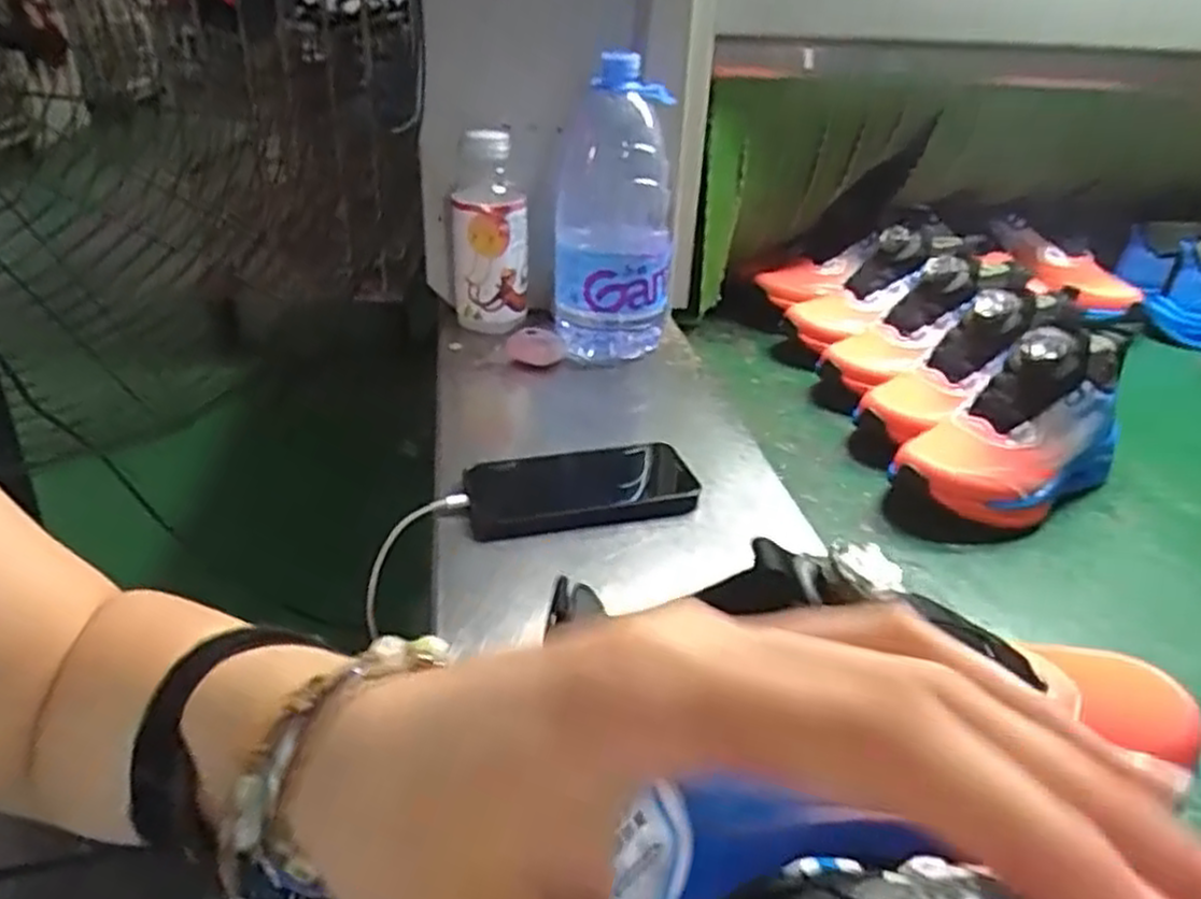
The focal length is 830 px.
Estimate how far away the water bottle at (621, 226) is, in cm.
71.2
